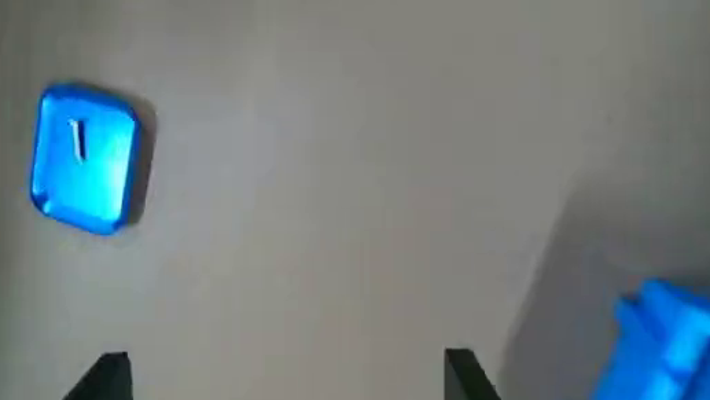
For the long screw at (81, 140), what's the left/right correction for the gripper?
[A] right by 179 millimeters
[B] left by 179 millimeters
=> B
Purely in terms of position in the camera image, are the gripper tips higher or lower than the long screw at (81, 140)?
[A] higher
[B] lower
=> B
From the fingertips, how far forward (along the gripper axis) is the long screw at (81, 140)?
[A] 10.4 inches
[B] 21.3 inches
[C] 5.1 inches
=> A
